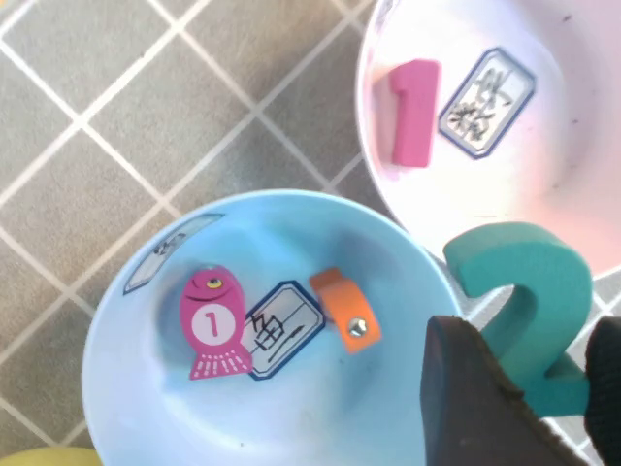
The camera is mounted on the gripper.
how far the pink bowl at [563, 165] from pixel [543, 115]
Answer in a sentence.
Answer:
It comes to 21 mm.
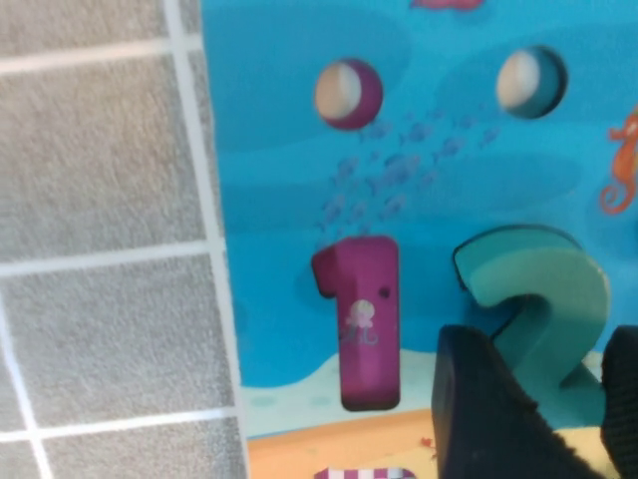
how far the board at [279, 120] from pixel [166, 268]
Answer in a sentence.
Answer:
It comes to 41 mm.
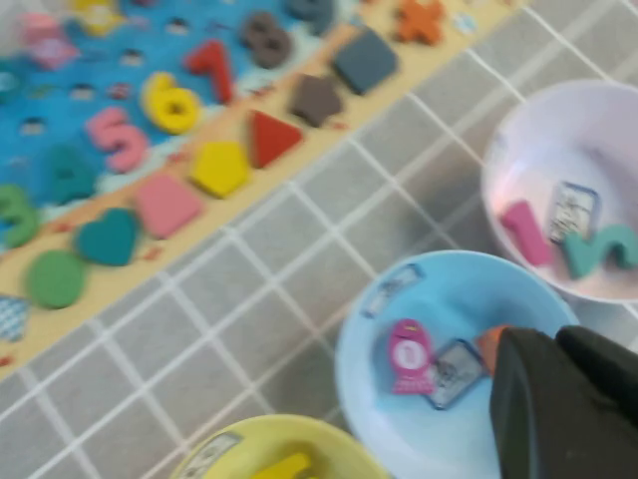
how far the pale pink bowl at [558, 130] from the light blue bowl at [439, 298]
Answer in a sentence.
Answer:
It comes to 125 mm.
